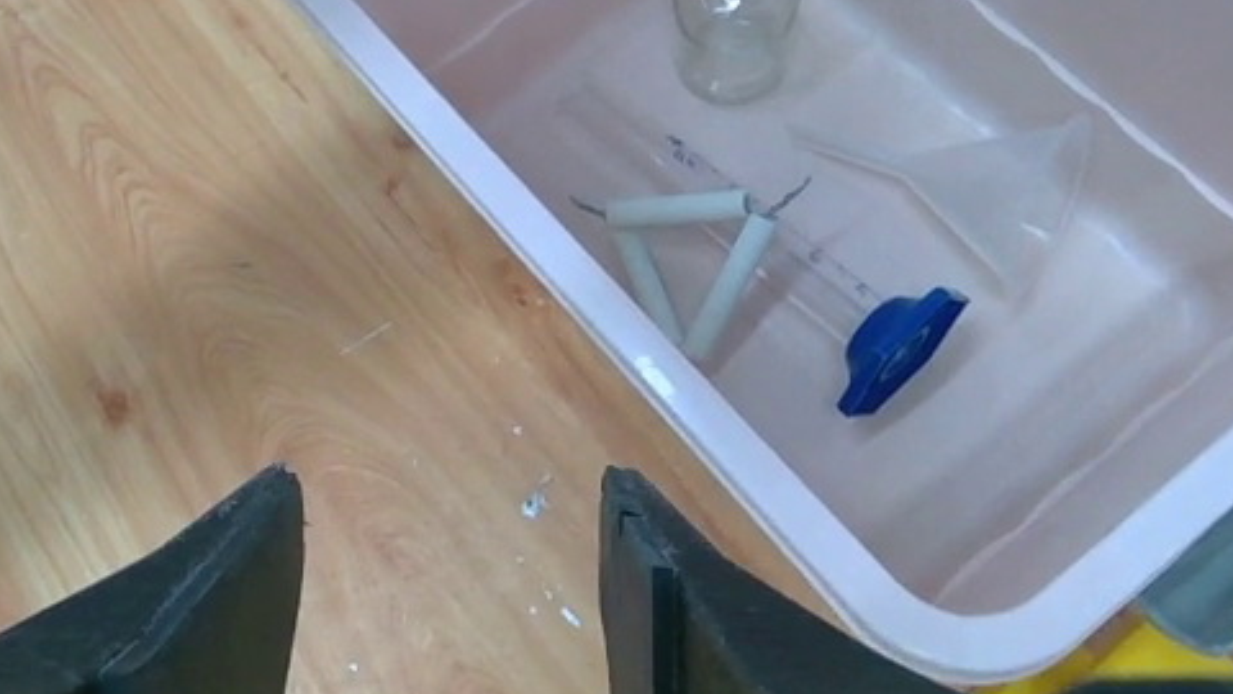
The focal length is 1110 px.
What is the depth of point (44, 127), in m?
0.492
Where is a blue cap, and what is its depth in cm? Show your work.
Location: (900, 332)
Opposite edges: (843, 393), (946, 290)
Size in pixels = √((946 − 843)² + (393 − 290)²) = 146 px
Real size ≈ 4.6 cm
Distance = focal length × real size / size in pixels = 1110 × 4.6 / 146 = 35.0 cm
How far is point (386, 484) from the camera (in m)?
0.411
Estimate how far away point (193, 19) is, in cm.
49.8
